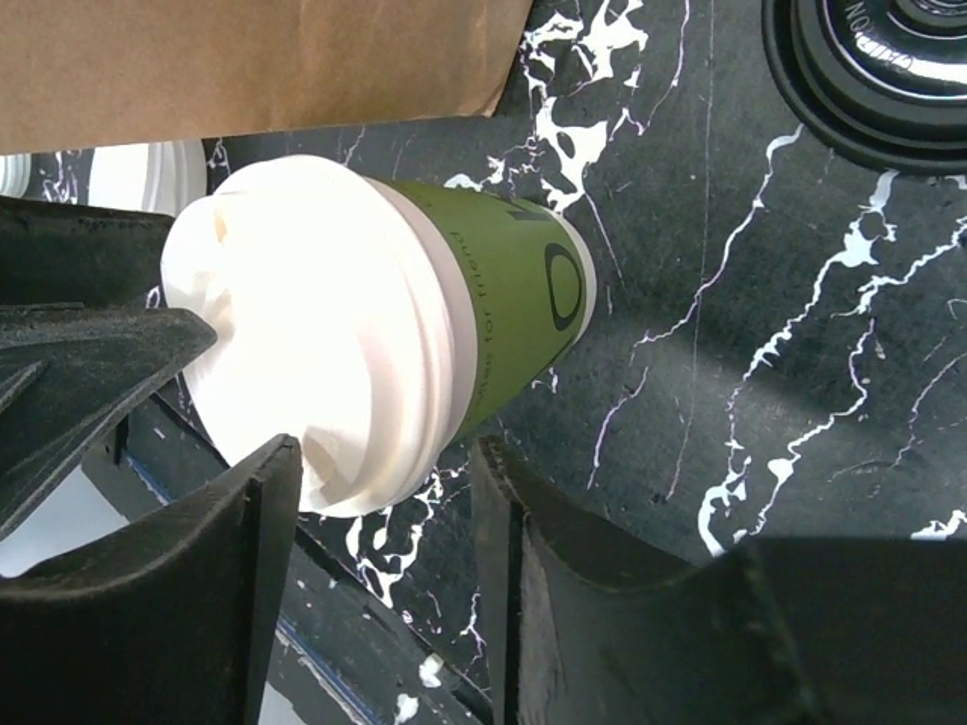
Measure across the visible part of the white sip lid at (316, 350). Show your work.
Actual span ≈ 8.1 cm
Opposite edges: (271, 162), (356, 513)
Span in pixels = sqrt((356 - 271)^2 + (513 - 162)^2) = 361 px
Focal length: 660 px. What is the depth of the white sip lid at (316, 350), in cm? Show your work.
Depth = focal length * actual span / span in pixels = 660 * 8.1 / 361 = 14.8 cm
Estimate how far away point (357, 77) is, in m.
0.166
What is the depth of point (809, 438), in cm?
19.9
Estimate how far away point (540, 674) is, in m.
0.078
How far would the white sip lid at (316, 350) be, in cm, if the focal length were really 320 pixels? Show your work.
Depth = focal length * actual span / span in pixels = 320 * 8.1 / 361 = 7.2 cm
